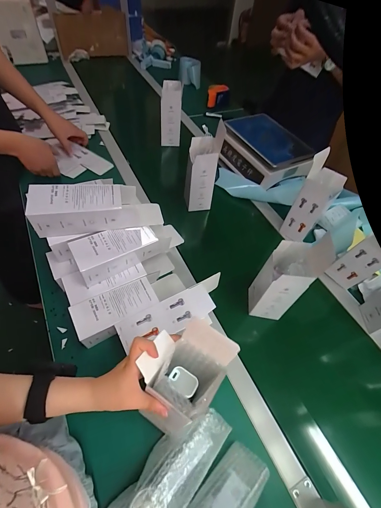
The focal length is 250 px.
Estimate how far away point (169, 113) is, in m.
0.866
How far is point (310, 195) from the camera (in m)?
0.621
